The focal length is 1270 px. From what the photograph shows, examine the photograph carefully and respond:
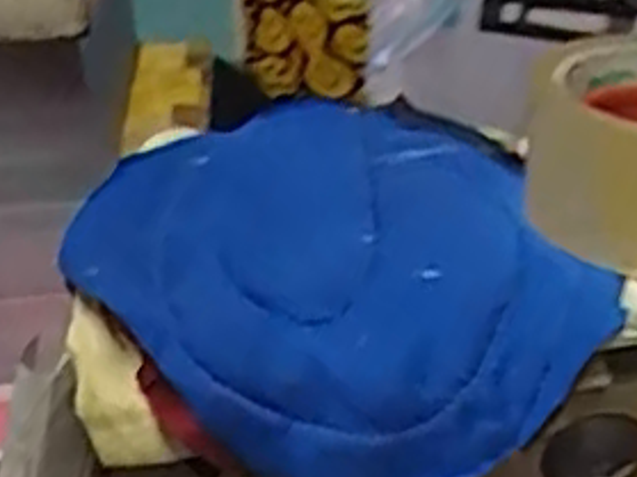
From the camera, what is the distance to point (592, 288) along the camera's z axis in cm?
39.3

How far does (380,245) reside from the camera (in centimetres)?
42.3

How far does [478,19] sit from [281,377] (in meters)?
0.743

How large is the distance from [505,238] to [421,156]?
0.060 m

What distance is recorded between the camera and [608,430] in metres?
0.430

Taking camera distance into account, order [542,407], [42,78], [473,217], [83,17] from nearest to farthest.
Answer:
[542,407] → [473,217] → [83,17] → [42,78]

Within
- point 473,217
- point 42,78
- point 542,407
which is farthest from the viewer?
point 42,78

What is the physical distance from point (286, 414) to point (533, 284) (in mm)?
87

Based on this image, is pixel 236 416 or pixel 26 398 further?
pixel 26 398

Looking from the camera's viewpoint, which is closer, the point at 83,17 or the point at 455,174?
the point at 455,174

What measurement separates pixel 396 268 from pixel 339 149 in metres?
0.076

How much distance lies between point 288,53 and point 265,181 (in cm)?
96.7

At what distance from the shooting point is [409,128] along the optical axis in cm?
48.7

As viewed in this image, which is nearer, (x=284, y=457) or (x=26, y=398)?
(x=284, y=457)

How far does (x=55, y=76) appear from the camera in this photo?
617 mm

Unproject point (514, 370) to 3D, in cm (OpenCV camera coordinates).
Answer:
(5.9, 4.0, 38.2)

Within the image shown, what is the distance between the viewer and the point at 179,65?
0.824 metres

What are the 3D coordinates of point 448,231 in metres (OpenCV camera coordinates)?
(0.043, -0.002, 0.420)

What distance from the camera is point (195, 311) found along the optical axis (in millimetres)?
399

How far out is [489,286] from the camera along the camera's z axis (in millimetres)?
398

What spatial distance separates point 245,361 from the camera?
15.31 inches

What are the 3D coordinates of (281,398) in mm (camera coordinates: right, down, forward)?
(-11, 48, 384)

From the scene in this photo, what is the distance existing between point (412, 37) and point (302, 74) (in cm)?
26.4
